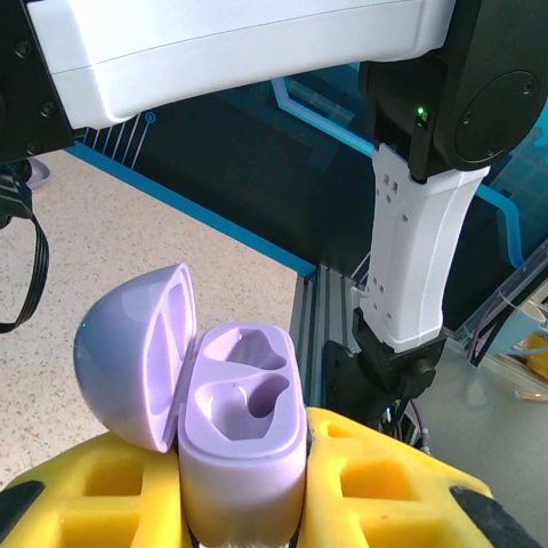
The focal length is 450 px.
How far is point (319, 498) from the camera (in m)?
0.060
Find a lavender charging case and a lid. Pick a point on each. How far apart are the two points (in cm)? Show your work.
Lavender charging case: pixel (224, 388), depth ≈ 7.5 cm
Lid: pixel (136, 337), depth ≈ 6.4 cm
Gap across the image ≈ 1.6 cm
Depth gap = 7.5 − 6.4 = 1.1 cm
Straight-line distance = √(gap across the image² + depth gap²) = √(1.6² + 1.1²) = 1.9 cm
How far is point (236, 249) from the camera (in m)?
0.695
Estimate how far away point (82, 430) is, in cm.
35.5
